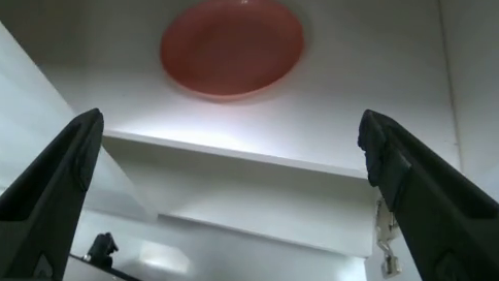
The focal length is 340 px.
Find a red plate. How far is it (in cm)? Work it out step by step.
Position in the image: (232, 43)
Endpoints: (162, 62), (302, 27)
Size in pixels = sqrt((302 - 162)^2 + (62 - 27)^2) = 144 px
Physical size ≈ 15.7 cm
Depth = focal length * physical size / size in pixels = 340 * 15.7 / 144 = 37.1 cm
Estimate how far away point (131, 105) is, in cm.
37.4
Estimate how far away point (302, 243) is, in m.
0.54
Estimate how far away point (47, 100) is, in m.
0.32
